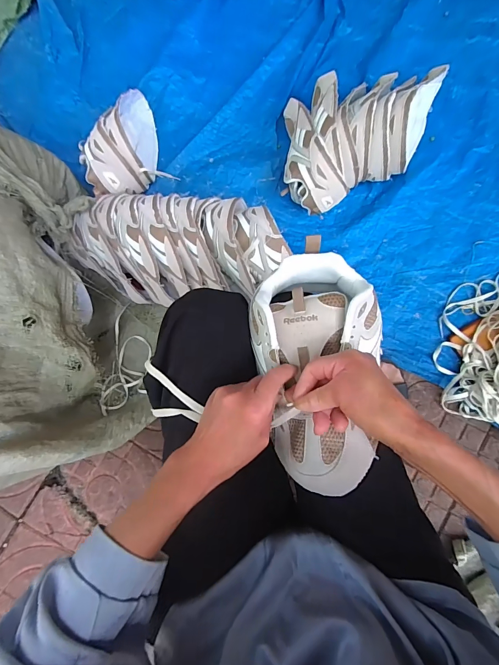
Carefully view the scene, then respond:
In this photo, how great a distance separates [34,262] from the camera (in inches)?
21.69

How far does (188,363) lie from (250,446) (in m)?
0.10

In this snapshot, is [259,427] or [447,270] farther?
[447,270]

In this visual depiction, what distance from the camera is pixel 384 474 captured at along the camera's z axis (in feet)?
1.22

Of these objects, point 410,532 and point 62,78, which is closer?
point 410,532

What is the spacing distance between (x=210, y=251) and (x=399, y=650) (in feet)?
1.98

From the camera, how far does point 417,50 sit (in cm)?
76.7

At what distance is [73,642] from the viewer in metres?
0.25

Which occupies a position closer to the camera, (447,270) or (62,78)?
(447,270)

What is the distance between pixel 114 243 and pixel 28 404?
33.1 cm

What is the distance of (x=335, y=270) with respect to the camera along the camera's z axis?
0.37 meters

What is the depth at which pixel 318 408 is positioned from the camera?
0.30 meters

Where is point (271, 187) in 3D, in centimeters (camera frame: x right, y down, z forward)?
(5.0, -33.6, 79.8)

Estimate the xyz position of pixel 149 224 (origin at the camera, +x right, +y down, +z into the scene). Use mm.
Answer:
(-192, -207, 660)

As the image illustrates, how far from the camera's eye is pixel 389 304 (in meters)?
0.71

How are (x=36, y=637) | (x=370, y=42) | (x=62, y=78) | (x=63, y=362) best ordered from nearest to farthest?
(x=36, y=637) → (x=63, y=362) → (x=370, y=42) → (x=62, y=78)

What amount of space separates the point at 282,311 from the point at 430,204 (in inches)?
22.53

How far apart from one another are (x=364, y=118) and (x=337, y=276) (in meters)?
0.43

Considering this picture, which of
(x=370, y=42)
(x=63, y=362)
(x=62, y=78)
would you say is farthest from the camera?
(x=62, y=78)

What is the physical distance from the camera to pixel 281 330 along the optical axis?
352mm

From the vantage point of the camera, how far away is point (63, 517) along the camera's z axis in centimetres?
74.0

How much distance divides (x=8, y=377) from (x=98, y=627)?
44.5 cm

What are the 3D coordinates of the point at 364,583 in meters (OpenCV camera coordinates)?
(0.103, 0.225, 0.309)
